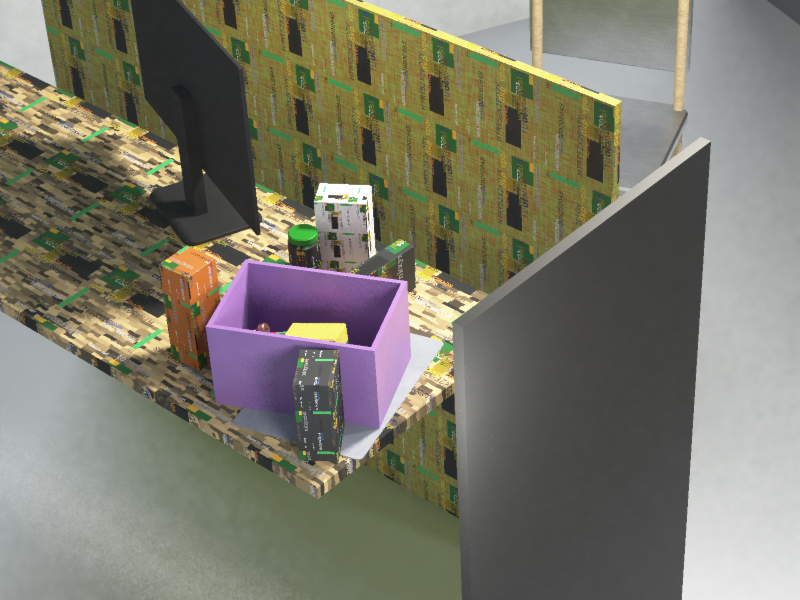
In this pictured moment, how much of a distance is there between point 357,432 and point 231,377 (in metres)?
0.240

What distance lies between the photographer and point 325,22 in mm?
3830

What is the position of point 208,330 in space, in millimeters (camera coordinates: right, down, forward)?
(-326, 52, 3230)

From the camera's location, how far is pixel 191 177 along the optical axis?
146.74 inches

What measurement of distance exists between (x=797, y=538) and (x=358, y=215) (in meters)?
1.406

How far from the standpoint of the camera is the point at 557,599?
3208 millimetres

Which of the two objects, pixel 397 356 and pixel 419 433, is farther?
pixel 419 433

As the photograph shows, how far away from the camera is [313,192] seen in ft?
13.583

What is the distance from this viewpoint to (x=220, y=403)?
332.6 centimetres

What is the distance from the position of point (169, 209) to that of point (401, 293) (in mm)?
725

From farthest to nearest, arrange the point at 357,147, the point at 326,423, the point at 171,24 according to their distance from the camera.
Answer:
the point at 357,147 > the point at 171,24 > the point at 326,423

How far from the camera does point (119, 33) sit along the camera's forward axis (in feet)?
14.273

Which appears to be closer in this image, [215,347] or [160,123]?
[215,347]

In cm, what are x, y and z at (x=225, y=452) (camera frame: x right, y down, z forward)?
(-42.3, 36.9, 459.4)

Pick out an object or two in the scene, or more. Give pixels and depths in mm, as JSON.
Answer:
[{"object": "jar", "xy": [304, 247], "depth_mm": 3533}]

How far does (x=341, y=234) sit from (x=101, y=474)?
1.277 m

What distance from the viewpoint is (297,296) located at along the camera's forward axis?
11.106ft

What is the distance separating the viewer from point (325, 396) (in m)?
3.107
